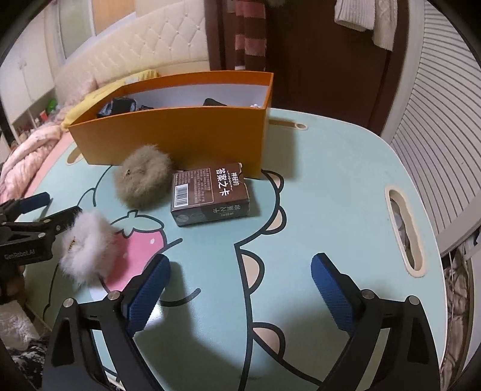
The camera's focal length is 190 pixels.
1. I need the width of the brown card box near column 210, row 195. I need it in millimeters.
54 millimeters
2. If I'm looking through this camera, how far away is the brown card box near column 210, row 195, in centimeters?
12.8 centimeters
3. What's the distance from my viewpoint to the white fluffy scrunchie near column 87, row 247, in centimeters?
8.7 centimeters
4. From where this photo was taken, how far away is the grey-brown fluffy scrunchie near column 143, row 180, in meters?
0.129 meters
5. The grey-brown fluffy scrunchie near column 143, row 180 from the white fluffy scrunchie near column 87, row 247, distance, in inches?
2.6 inches
